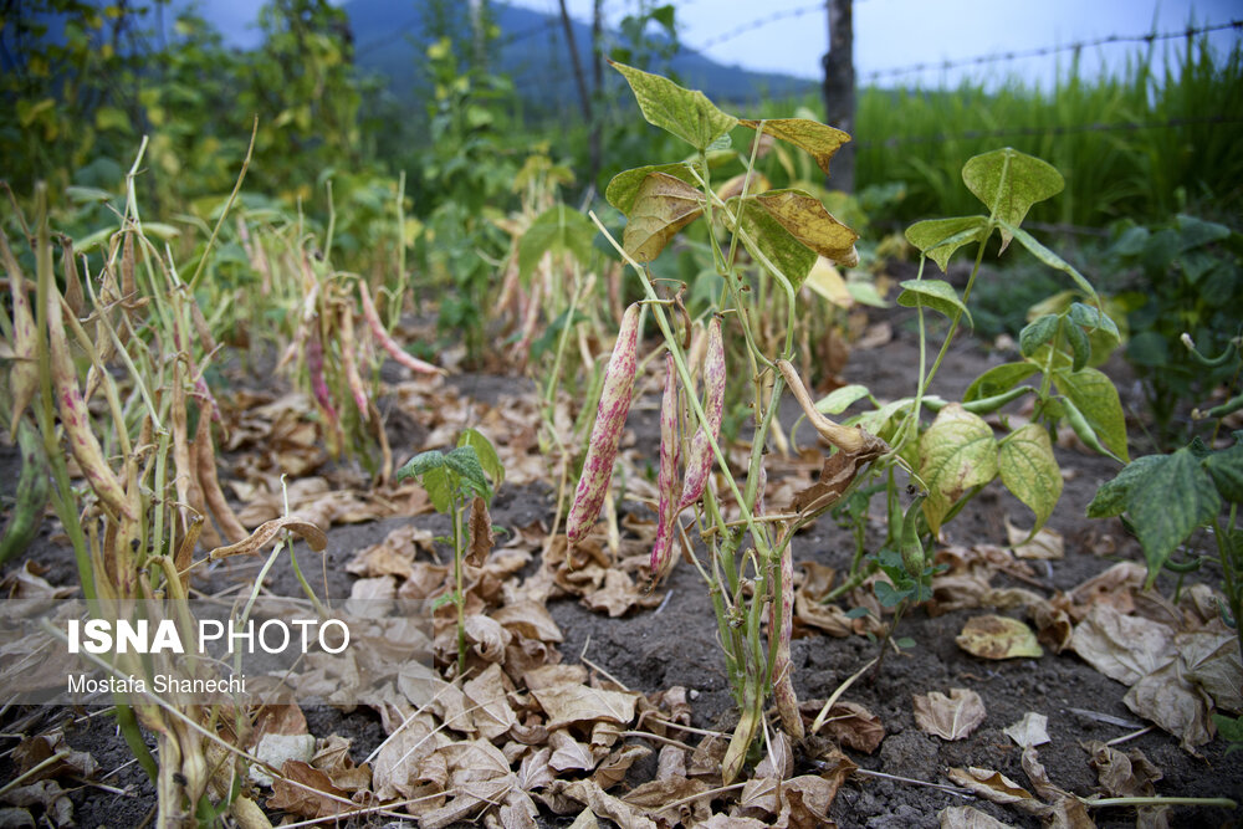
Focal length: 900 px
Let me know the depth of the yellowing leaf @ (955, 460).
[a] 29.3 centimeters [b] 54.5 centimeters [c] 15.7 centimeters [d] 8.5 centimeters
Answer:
[b] 54.5 centimeters
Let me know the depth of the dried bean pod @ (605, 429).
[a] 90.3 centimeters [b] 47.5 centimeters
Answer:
[b] 47.5 centimeters
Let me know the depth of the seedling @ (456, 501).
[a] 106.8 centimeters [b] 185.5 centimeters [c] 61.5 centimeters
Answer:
[c] 61.5 centimeters
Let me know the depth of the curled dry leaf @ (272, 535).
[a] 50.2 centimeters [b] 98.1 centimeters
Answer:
[a] 50.2 centimeters
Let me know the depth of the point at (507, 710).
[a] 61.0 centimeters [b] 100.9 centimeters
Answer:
[a] 61.0 centimeters
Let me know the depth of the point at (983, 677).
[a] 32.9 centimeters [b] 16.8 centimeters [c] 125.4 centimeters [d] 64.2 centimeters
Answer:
[d] 64.2 centimeters
